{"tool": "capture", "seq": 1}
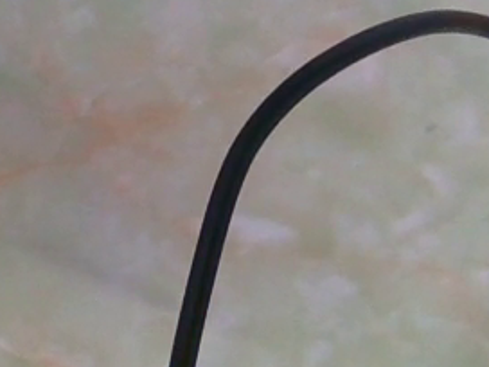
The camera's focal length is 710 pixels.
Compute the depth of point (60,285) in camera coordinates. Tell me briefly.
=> The distance between the lens and point (60,285) is 7.2 inches.
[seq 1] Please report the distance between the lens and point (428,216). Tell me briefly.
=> Point (428,216) has a depth from the camera of 8.8 inches.
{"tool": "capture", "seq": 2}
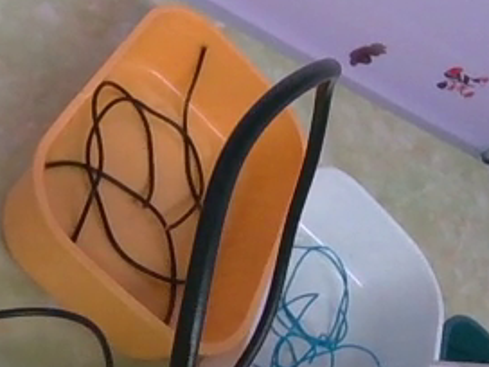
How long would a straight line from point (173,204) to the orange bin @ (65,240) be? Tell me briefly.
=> The distance separating point (173,204) and the orange bin @ (65,240) is roughly 6.3 inches.
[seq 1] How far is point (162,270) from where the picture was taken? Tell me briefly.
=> The distance between the lens and point (162,270) is 7.6 inches.
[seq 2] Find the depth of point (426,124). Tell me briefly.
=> Point (426,124) is at a depth of 35.8 inches.
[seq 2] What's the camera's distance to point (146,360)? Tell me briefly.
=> Point (146,360) is at a depth of 17.2 inches.
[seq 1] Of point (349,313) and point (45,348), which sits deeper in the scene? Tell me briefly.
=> Comparing point (45,348) and point (349,313), the more distant object is point (349,313).
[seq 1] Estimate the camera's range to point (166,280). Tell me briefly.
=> The camera sees point (166,280) at a depth of 7.6 inches.
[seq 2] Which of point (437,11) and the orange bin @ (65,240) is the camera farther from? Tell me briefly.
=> Between point (437,11) and the orange bin @ (65,240), the more distant from the lens is point (437,11).
